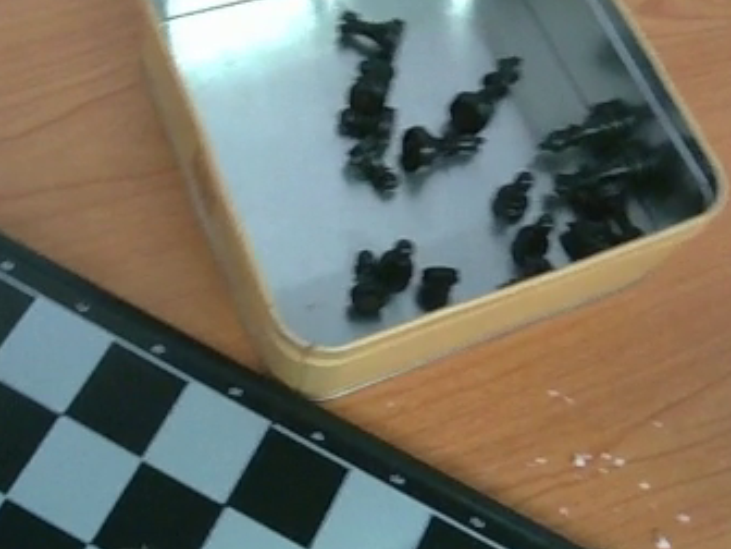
Operator: What's the z-distance of the point at column 277, row 227 from the camera, in millimeters?
Robot: 345 millimetres.
Operator: Give an estimate of the distance between the point at column 699, row 57 and the point at column 497, row 343. I need it in millimeters.
Robot: 191 millimetres.
Operator: Give an estimate of the distance between the point at column 277, row 227 and the point at column 473, row 273. I need it in millimeters.
Robot: 82 millimetres.
Operator: What's the camera's distance to the point at column 708, row 5, in millimeters?
Robot: 437 millimetres.
